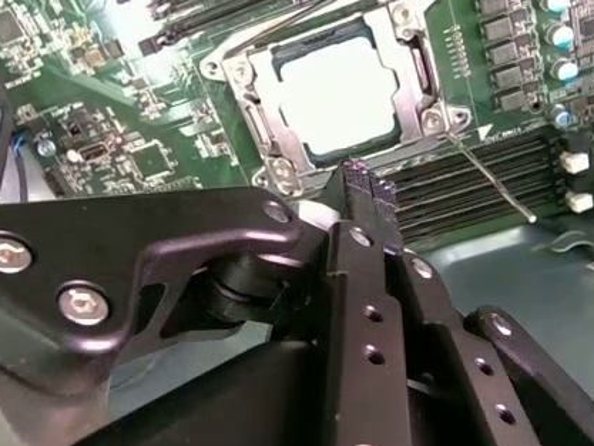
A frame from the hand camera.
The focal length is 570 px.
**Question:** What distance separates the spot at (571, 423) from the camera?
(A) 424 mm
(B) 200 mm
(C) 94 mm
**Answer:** C

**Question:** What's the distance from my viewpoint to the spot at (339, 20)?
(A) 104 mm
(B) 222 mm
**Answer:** B

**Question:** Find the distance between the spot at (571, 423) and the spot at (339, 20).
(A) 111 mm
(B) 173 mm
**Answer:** B

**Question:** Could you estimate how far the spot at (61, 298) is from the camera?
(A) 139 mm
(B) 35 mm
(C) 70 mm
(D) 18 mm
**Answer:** C

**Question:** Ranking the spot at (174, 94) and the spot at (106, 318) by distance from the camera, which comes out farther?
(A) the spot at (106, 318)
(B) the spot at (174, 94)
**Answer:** B

